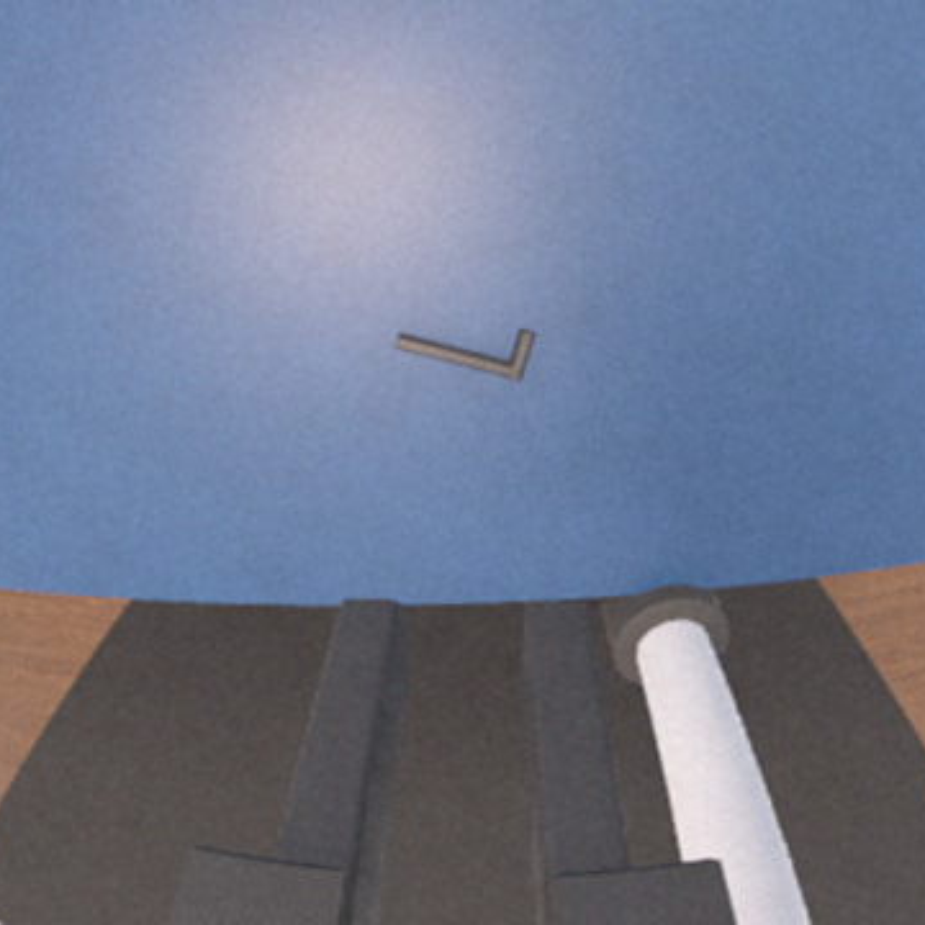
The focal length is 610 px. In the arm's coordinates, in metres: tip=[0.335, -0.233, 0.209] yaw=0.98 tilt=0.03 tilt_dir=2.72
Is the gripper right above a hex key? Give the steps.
Hex key: at (474, 358)
Going straight down, the gripper lands at: (483, 335)
Gap right in the image ~ -0.005 m
Gap up in the image ~ -0.012 m
Image right, in the arm's axes = (cos(yaw), sin(yaw)) = (cos(0.98), sin(0.98)) = (0.557, 0.830)
Image up, in the arm's axes = (-sin(yaw), cos(yaw)) = (-0.830, 0.557)
Move = gap right * image right + gap up * image up = -0.005 * (0.557, 0.830) + (-0.012) * (-0.830, 0.557) = (0.007, -0.011) m
Goal = tip + move = (0.335, -0.233) + (0.007, -0.011) = (0.342, -0.244) m
Length of the move = sqrt(0.007**2 + (-0.011)**2) = 0.013 m
Lined up (within 0.02 m)? 0.013 < 0.02, so yes
